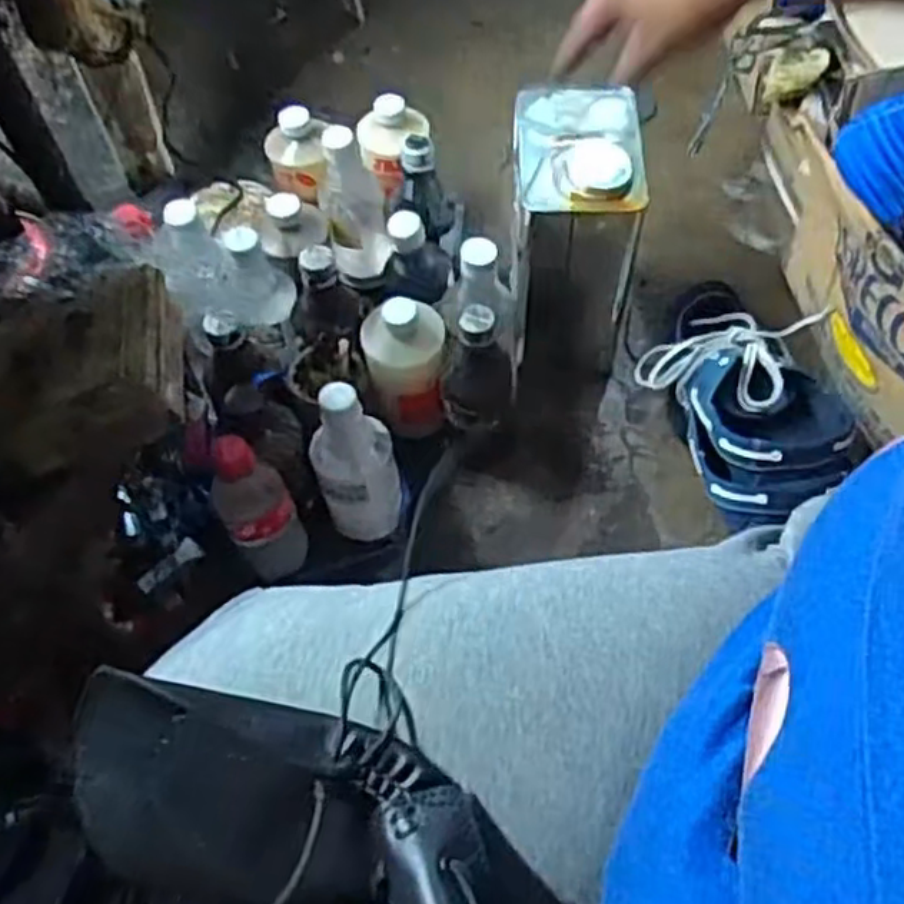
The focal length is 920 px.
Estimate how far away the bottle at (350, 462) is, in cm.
78.7
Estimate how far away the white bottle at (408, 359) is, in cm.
85.1
